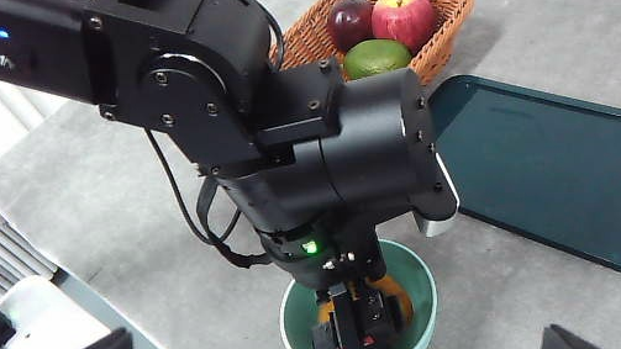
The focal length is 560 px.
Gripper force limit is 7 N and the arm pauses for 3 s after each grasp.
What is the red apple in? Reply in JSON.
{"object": "red apple", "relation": "in", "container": "woven basket"}

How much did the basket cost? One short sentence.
I can't tell the basket's price from a photo.

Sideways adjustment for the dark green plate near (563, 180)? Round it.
20cm to the right.

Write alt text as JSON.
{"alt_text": "A black robot arm reaches down on a grey surface, with fruit and a dark tray nearby."}

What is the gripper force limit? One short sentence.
The gripper force limit is 7 N.

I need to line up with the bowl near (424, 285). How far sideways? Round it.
6cm to the right.

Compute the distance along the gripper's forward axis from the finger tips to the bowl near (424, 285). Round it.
26cm.

